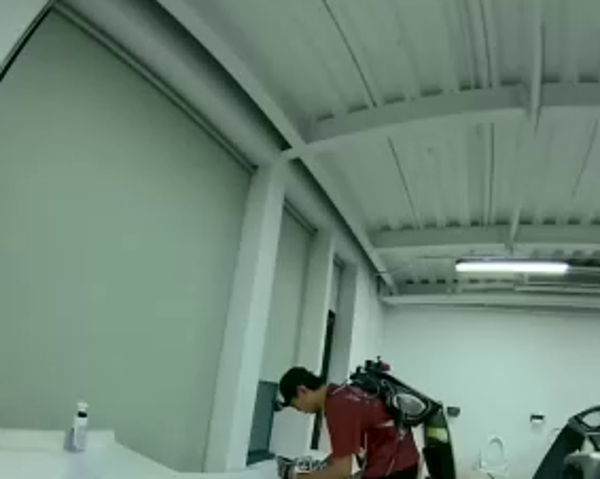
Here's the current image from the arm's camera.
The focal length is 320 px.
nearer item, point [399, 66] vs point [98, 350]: point [98, 350]
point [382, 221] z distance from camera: 3.83 meters
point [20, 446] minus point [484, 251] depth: -3.09 meters
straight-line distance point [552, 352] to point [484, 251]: 2.11 meters
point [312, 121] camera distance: 2.50 meters
